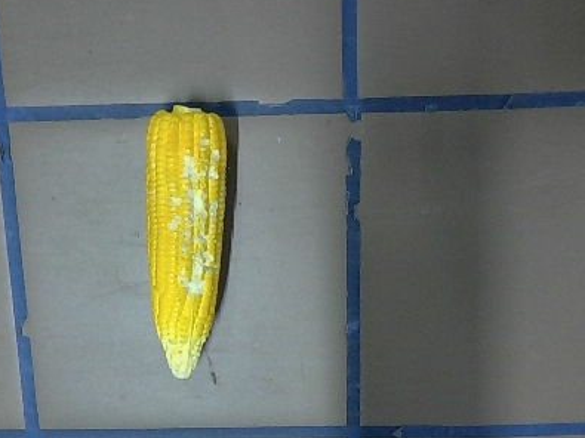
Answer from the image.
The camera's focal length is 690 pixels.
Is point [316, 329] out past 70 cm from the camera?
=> no
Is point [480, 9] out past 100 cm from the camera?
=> no
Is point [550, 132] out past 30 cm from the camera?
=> yes
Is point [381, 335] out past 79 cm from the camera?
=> no
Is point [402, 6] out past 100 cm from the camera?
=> no
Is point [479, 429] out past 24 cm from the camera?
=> yes
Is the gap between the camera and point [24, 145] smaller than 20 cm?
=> no
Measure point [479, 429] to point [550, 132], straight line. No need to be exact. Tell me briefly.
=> ~22 cm
